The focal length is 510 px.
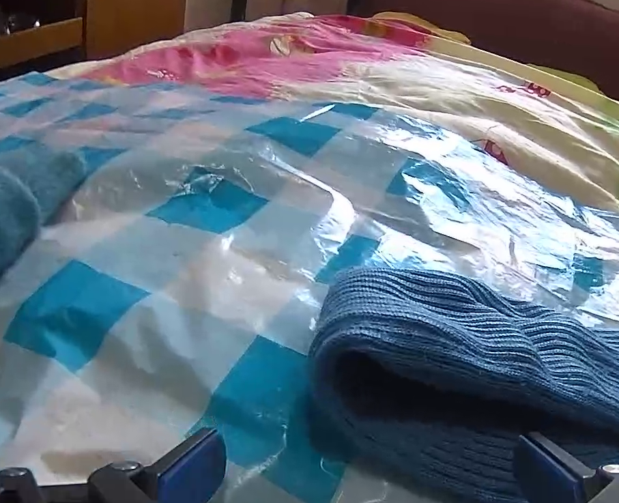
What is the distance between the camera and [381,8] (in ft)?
6.516

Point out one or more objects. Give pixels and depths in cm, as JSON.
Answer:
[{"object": "blue-checked cover", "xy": [229, 267], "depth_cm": 24.3}, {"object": "wooden cabinet", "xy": [91, 4], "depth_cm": 102.4}]

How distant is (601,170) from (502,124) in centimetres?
12.2

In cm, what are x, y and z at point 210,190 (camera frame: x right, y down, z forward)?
(-6.1, -3.8, 30.7)

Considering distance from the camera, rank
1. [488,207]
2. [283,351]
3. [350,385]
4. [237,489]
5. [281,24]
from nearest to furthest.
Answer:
[237,489] < [350,385] < [283,351] < [488,207] < [281,24]

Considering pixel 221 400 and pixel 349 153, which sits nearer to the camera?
pixel 221 400

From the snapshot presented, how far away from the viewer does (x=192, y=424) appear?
17.1 centimetres

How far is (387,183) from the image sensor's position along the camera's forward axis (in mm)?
345

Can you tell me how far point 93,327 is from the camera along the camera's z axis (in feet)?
0.657

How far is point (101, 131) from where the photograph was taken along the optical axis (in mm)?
374

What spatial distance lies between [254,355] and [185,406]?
35 millimetres

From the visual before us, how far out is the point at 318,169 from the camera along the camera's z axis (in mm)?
340

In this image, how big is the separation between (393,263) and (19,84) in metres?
0.561

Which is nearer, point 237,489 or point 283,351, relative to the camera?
point 237,489

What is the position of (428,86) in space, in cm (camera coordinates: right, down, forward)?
(14.3, -20.9, 59.9)

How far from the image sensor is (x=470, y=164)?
40.4 cm

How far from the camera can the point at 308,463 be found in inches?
6.36

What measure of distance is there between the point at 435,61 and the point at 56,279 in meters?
0.830
